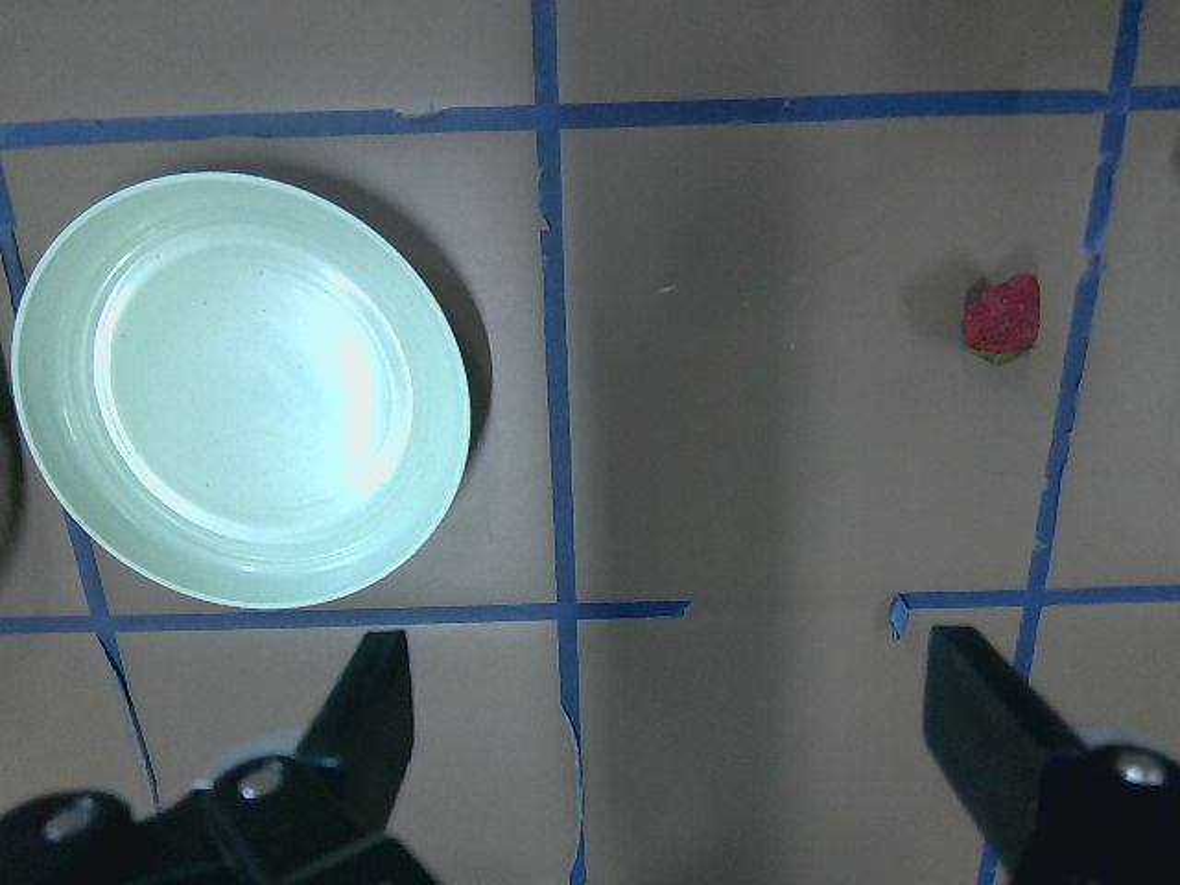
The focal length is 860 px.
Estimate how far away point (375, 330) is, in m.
0.38
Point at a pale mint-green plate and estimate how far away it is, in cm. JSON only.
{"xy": [244, 406], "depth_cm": 39.6}
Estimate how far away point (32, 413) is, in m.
0.38
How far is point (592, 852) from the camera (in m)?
0.50
